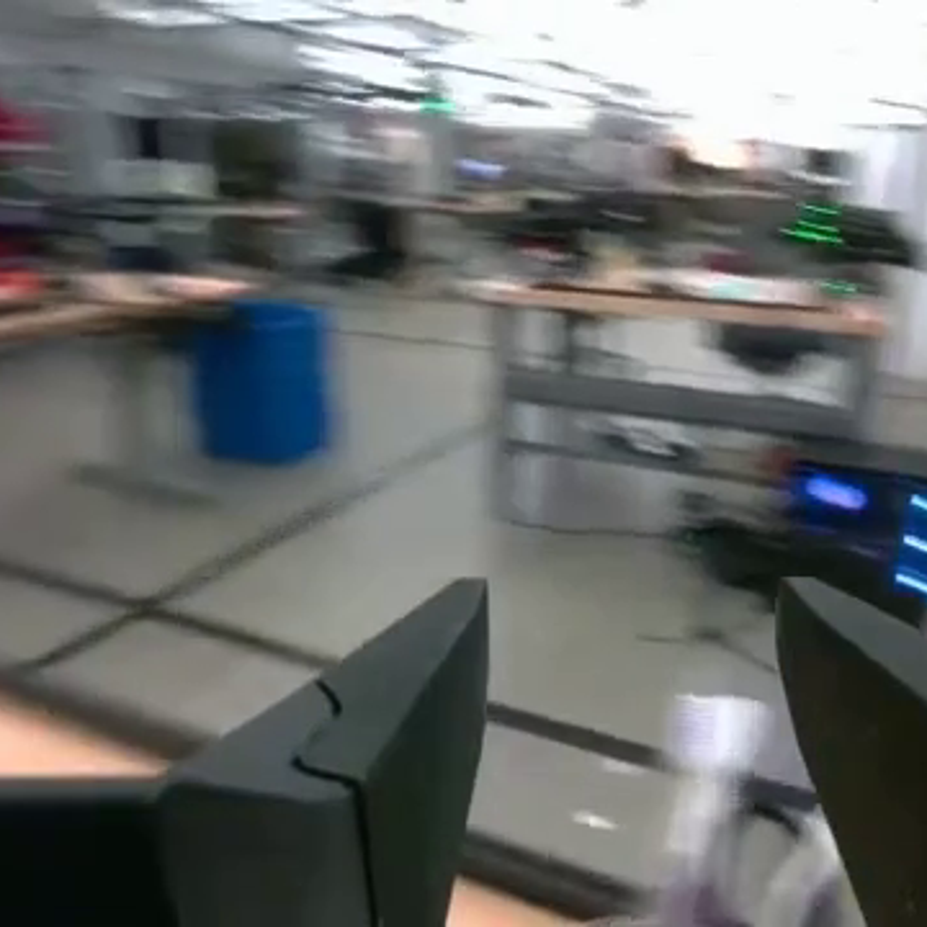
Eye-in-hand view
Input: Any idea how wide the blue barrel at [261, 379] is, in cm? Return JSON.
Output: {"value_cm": 52.8}
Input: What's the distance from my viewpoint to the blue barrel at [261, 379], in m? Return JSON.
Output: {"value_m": 3.229}
